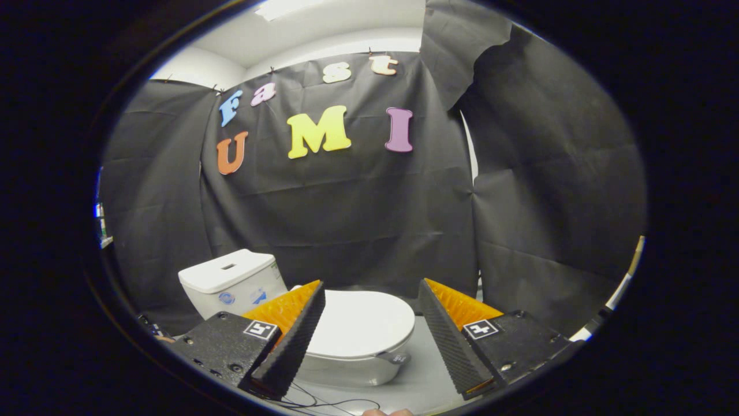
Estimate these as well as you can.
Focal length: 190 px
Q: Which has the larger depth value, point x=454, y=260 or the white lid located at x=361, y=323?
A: Point x=454, y=260
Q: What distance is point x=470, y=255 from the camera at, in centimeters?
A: About 91.0cm
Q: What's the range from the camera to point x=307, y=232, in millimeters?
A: About 1111mm
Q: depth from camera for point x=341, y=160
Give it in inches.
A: About 39.6in
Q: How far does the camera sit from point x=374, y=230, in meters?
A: About 1.090m
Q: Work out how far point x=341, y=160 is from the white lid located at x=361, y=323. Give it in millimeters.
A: About 912mm
